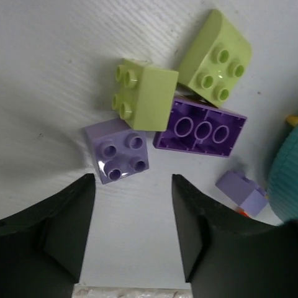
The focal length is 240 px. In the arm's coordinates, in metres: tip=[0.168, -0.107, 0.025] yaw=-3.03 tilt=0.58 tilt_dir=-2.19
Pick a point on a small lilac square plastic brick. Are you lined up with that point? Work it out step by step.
Small lilac square plastic brick: pixel (118, 151)
Spot straight below the gripper: (131, 178)
Offset right in the picture ≈ -0.008 m
Offset up in the picture ≈ 0.021 m
Picture right, in the arm's axes = (cos(yaw), sin(yaw)) = (cos(-3.03), sin(-3.03)) = (-0.994, -0.111)
Picture up, in the arm's axes = (-sin(yaw), cos(yaw)) = (0.111, -0.994)
Move = offset right × picture right + offset up × picture up = -0.008 × (-0.994, -0.111) + 0.021 × (0.111, -0.994) = (0.010, -0.020) m
New position = tip + move = (0.168, -0.107) + (0.010, -0.020) = (0.178, -0.127) m
Length of the move = √(0.010² + (-0.020)²) = 0.022 m
Lined up (within 0.02 m)? 0.022 ≥ 0.02, so no
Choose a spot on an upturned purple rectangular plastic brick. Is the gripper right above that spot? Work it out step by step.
Upturned purple rectangular plastic brick: pixel (200, 131)
Spot straight below the gripper: (131, 178)
Offset right in the picture ≈ 0.050 m
Offset up in the picture ≈ 0.022 m
Picture right, in the arm's axes = (cos(yaw), sin(yaw)) = (cos(-3.03), sin(-3.03)) = (-0.994, -0.111)
Picture up, in the arm's axes = (-sin(yaw), cos(yaw)) = (0.111, -0.994)
Move = offset right × picture right + offset up × picture up = 0.050 × (-0.994, -0.111) + 0.022 × (0.111, -0.994) = (-0.047, -0.027) m
New position = tip + move = (0.168, -0.107) + (-0.047, -0.027) = (0.121, -0.134) m
Length of the move = √((-0.047)² + (-0.027)²) = 0.054 m
Lined up (within 0.02 m)? 0.054 ≥ 0.02, so no
